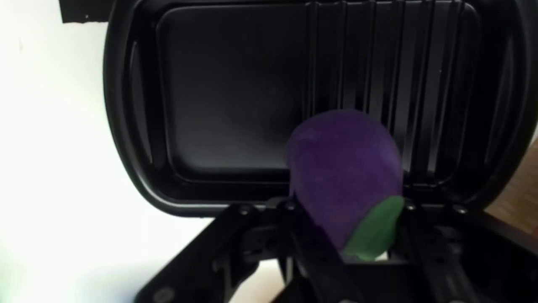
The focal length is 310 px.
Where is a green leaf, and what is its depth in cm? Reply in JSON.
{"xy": [370, 241], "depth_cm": 12.6}
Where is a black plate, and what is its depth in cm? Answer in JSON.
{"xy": [225, 68], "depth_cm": 21.0}
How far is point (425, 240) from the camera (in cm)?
9.8
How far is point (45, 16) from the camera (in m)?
0.211
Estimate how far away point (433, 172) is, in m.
0.217
